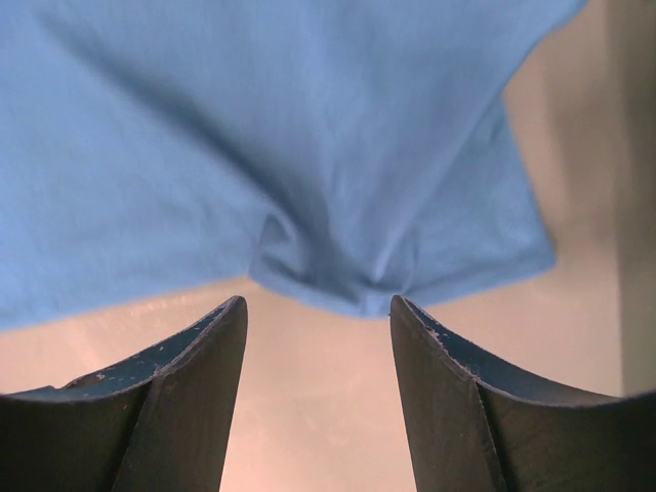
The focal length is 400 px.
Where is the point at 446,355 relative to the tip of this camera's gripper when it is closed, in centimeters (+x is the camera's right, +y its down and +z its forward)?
(3.1, 0.4, -5.8)

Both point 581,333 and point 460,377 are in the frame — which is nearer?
point 460,377

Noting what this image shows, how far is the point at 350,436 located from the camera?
26.7 centimetres

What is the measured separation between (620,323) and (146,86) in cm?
30.3

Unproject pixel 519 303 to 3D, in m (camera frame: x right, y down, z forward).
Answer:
(0.114, 0.033, 0.239)

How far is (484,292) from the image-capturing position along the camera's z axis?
0.237 metres

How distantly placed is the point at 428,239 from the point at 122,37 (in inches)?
7.57

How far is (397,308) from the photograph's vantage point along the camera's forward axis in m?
0.138

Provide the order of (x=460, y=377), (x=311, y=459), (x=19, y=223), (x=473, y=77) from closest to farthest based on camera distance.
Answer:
(x=460, y=377) < (x=473, y=77) < (x=19, y=223) < (x=311, y=459)

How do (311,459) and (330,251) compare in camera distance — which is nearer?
(330,251)

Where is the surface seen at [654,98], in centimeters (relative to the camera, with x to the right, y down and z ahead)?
(16.9, -7.8, 20.6)

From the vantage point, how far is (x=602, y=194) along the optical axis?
22.0 centimetres

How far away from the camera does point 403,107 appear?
0.684ft

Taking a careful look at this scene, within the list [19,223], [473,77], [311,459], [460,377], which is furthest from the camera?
[311,459]

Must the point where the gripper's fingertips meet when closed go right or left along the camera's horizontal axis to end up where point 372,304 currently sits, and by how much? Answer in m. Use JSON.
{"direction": "right", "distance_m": 0.028}

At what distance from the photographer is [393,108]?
20.9 centimetres

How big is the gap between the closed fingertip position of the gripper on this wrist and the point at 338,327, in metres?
0.100

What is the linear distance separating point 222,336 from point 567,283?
210mm

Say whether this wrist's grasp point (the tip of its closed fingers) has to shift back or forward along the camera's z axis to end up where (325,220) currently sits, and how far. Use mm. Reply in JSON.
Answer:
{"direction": "forward", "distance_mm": 76}

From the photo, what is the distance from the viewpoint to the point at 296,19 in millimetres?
198

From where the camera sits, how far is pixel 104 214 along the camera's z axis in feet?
0.742

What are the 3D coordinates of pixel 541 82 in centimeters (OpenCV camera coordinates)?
(11.0, -8.6, 20.5)

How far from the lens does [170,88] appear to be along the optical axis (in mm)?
207

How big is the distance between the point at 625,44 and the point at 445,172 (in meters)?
0.107

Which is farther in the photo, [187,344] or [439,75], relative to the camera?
[439,75]

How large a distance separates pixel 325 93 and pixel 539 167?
0.401ft

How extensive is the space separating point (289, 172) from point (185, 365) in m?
0.150
